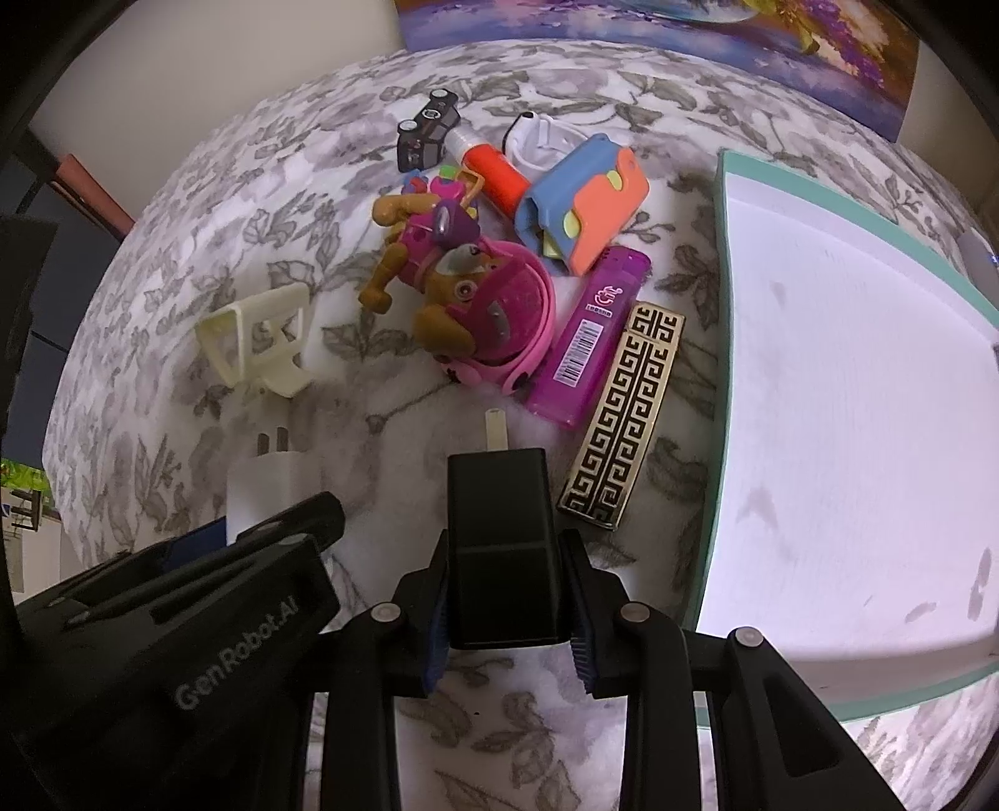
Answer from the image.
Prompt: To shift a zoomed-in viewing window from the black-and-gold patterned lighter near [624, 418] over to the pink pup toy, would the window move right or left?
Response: left

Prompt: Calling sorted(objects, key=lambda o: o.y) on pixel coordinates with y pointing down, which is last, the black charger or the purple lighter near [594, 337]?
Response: the black charger

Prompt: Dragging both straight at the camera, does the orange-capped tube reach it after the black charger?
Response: yes

